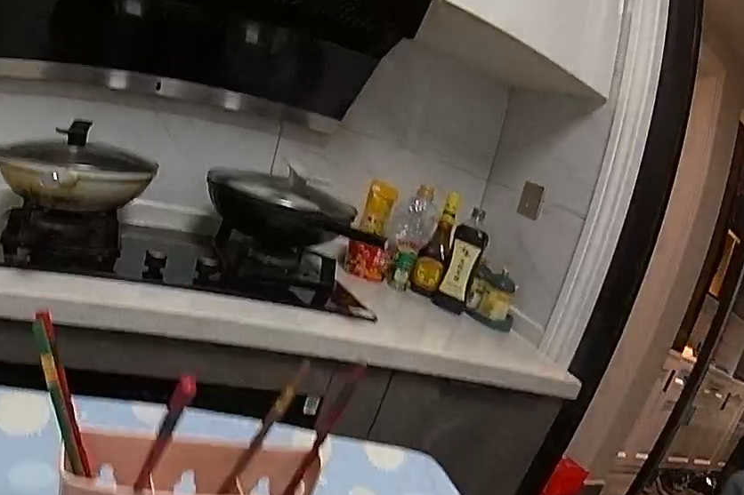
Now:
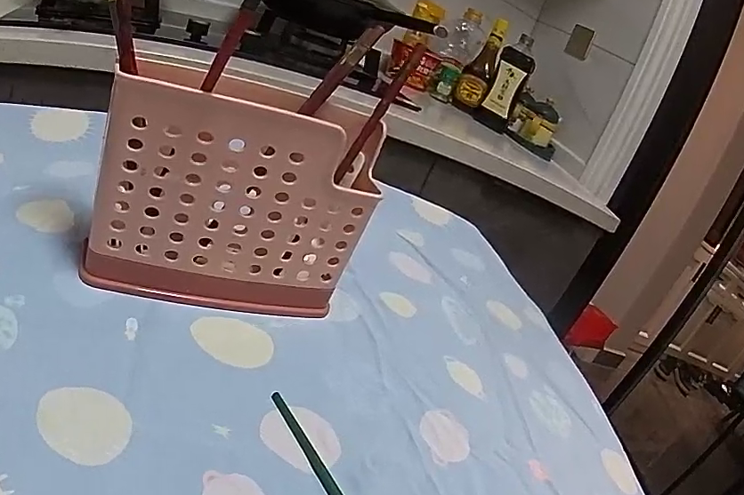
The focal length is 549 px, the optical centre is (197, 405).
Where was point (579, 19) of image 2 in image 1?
[529, 174]
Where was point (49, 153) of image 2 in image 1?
[13, 451]
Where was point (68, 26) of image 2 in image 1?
[30, 263]
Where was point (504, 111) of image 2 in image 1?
[461, 292]
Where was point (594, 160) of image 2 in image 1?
[552, 325]
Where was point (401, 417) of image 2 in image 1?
out of view
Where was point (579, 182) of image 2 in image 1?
[539, 350]
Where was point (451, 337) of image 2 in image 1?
out of view
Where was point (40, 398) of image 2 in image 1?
out of view
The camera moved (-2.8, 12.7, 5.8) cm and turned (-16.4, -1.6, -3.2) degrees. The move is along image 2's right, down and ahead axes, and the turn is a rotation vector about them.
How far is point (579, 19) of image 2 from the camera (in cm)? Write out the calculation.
In image 1: (529, 174)
Lens distortion: too large to triangulate
Depth by eye: about 88.0 cm
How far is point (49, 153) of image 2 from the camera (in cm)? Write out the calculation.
In image 1: (13, 451)
Lens distortion: too large to triangulate
Depth by eye: about 47.7 cm
